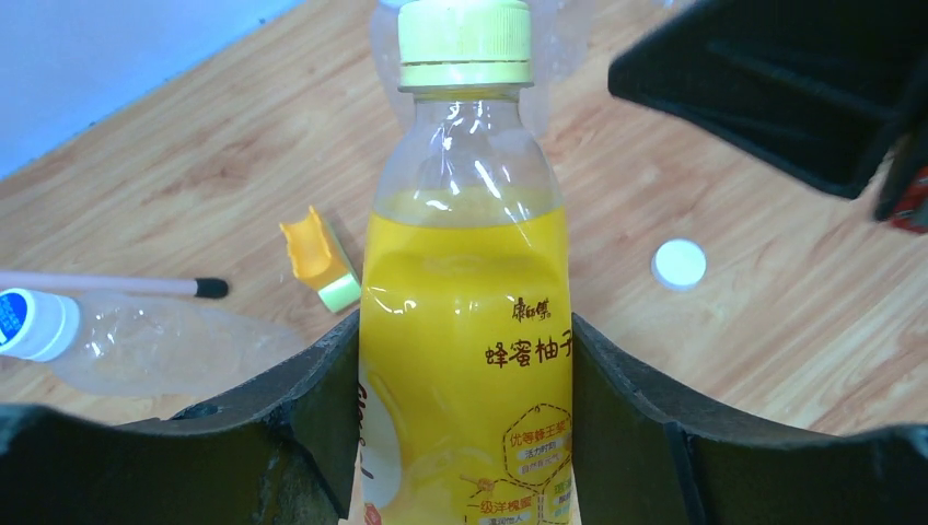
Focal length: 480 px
Input: How far do I shift left or right to line up with the white cap seen at x=39, y=316?
Output: Approximately 19.1 cm left.
Input: Let me know the depth of the yellow bottle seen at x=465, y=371.
Output: Depth: 10.7 cm.
Input: Gripper pointing at the yellow cap seen at x=465, y=37 with under 5 cm of offset from its axis? Return a boolean.
Output: false
